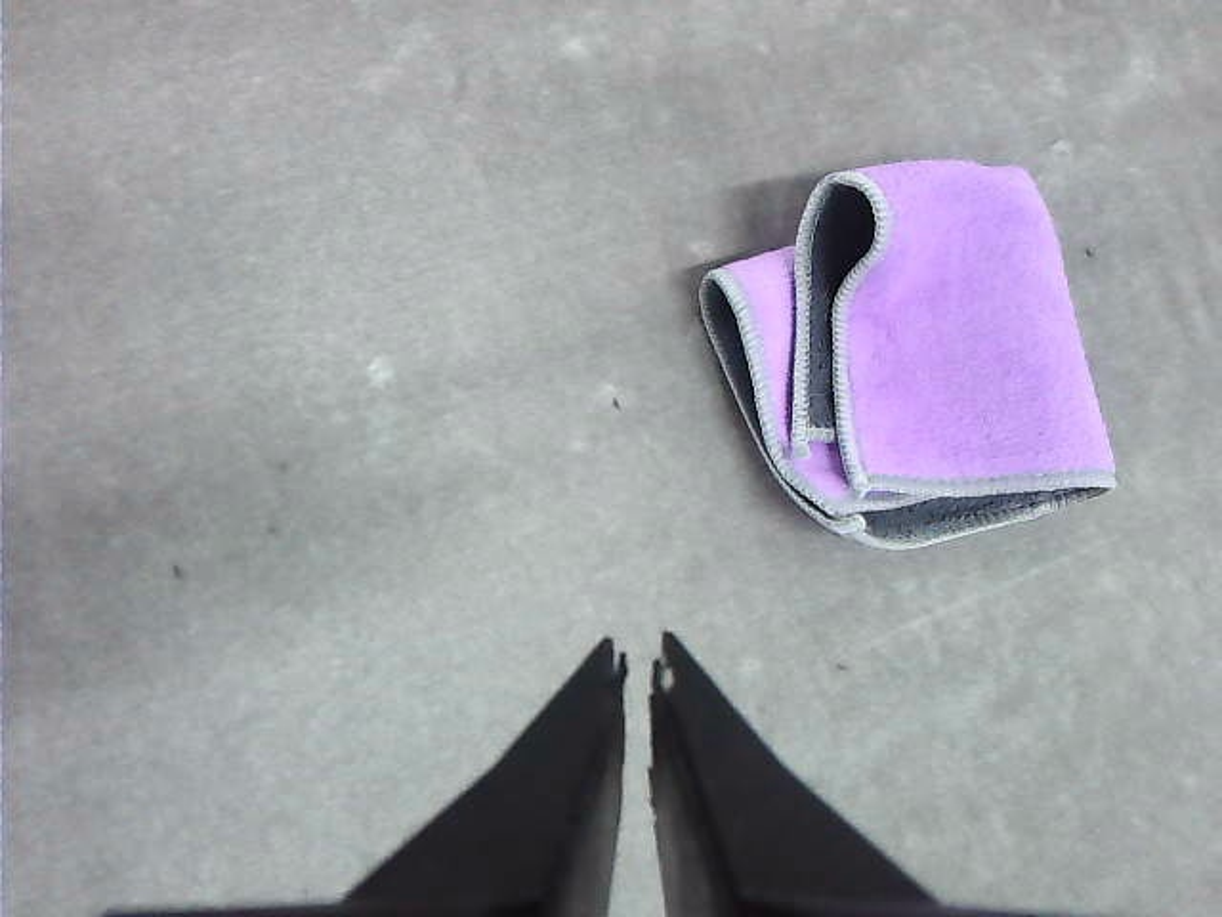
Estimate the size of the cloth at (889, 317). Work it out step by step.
Real size ≈ 13.3 cm
Edges: (852, 170), (946, 537)
Size in the image = sqrt((946 - 852)^2 + (537 - 170)^2) = 379 px
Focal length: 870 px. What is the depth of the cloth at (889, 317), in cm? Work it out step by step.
Depth = focal length * real size / size in the image = 870 * 13.3 / 379 = 30.5 cm
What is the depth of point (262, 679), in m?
0.27
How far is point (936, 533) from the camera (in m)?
0.31
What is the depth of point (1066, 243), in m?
0.37
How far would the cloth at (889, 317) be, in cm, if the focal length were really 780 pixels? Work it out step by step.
Depth = focal length * real size / size in the image = 780 * 13.3 / 379 = 27.4 cm
